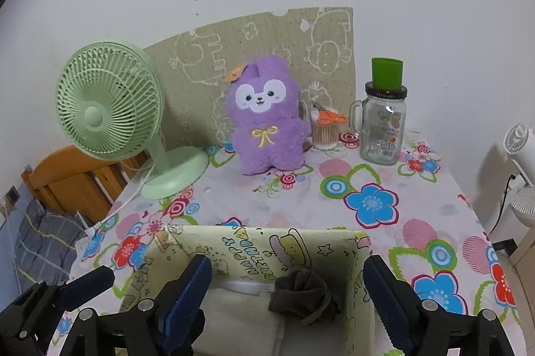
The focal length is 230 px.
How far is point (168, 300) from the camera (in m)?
0.074
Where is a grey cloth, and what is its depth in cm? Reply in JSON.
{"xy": [302, 294], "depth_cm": 17.6}
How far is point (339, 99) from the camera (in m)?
0.456
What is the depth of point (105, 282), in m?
0.127
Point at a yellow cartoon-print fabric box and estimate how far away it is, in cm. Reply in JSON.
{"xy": [240, 252], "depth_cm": 20.8}
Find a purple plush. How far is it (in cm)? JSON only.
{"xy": [262, 100], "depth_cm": 37.1}
